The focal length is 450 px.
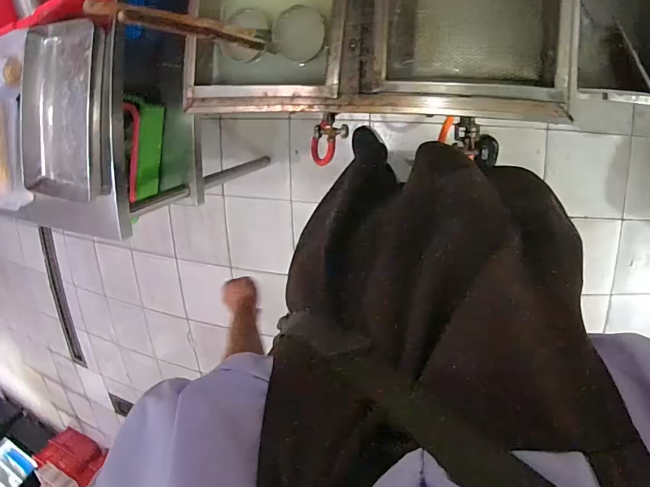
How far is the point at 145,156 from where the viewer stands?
3.353 ft

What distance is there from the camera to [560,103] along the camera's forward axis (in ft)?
1.826

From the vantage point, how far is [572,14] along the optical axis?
504 mm

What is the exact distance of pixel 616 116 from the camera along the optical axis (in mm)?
1151

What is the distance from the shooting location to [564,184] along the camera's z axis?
1.278 m

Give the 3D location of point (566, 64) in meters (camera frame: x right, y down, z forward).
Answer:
(0.335, -0.255, 0.529)

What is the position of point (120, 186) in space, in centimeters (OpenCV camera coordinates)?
(-43.3, -9.6, 85.7)

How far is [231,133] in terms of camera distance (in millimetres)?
1600

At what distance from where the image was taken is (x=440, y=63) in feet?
2.271

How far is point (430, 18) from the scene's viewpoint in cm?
66.3

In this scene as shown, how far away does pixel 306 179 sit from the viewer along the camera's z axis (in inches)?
64.61
